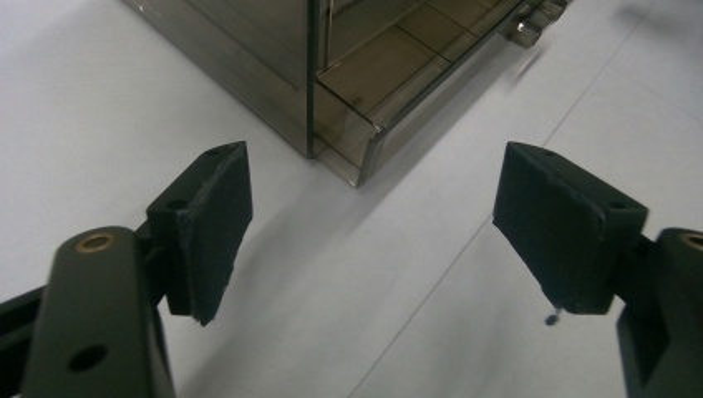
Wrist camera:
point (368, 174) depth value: 131 millimetres
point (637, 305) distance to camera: 62 millimetres
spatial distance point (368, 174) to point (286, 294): 50 millimetres
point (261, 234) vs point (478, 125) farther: point (478, 125)
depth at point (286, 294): 113 millimetres
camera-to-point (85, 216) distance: 117 millimetres
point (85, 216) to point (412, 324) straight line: 112 millimetres
